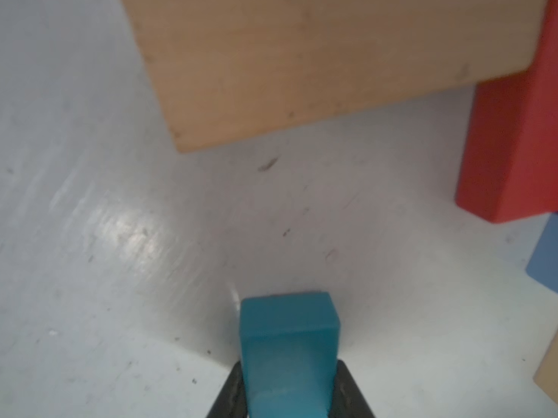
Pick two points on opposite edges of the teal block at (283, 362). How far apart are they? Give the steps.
Actual size ≈ 2.9 cm
Edges: (241, 362), (336, 362)
Size in the image = 336 - 241 = 95 px
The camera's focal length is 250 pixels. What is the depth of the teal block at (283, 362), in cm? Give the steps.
Depth = focal length · actual size / size in the image = 250 · 2.9 / 95 = 7.6 cm
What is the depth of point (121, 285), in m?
0.07
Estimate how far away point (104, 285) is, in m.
0.07
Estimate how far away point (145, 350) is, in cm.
8.5
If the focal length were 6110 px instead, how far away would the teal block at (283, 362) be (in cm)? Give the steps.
Depth = focal length · actual size / size in the image = 6110 · 2.9 / 95 = 186.5 cm
